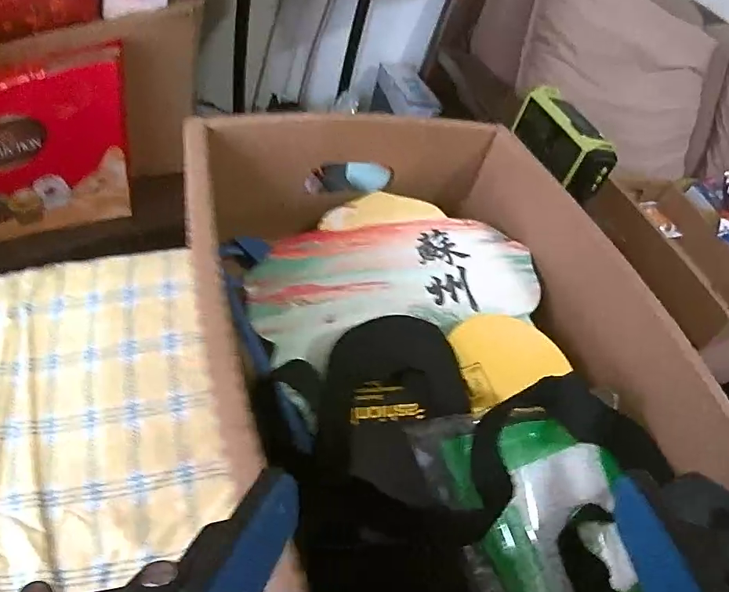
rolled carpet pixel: Not visible.
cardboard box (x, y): (623,280)
